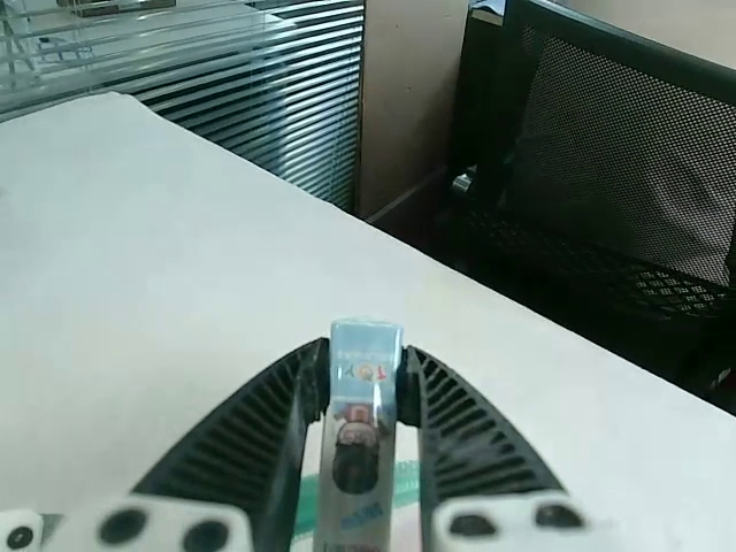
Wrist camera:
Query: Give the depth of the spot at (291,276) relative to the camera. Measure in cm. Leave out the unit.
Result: 48.2
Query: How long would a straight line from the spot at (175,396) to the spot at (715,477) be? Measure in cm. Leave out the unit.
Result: 41.2
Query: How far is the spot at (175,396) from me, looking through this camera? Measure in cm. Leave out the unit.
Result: 37.3
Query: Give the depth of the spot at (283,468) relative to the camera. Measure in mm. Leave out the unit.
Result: 92
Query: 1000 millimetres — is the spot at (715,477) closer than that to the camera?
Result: yes
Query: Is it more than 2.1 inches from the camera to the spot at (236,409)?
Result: yes
